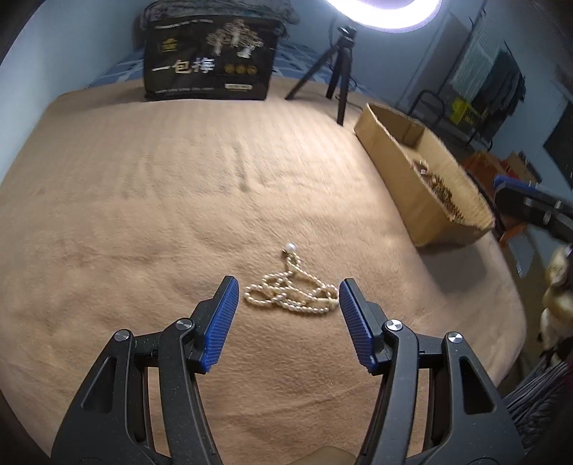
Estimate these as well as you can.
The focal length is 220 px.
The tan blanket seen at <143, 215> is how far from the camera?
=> Maybe 0.175 m.
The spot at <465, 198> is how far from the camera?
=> Maybe 0.294 m.
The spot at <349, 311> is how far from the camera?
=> Maybe 0.094 m.
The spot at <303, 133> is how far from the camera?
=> Maybe 0.319 m.
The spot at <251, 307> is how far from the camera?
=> Maybe 0.157 m.
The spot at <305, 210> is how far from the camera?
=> Maybe 0.226 m.
